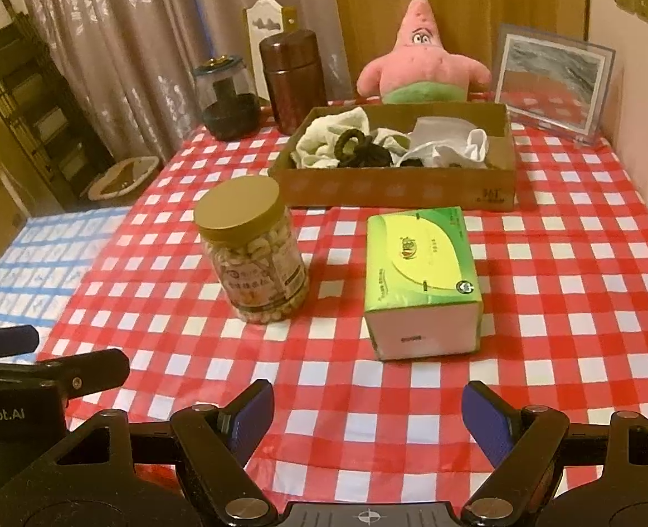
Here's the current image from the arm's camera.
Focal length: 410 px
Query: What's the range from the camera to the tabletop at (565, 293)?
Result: Approx. 15.6 inches
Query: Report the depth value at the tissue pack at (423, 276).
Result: Approx. 13.6 inches
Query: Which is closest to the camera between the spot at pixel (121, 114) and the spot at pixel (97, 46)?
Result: The spot at pixel (97, 46)
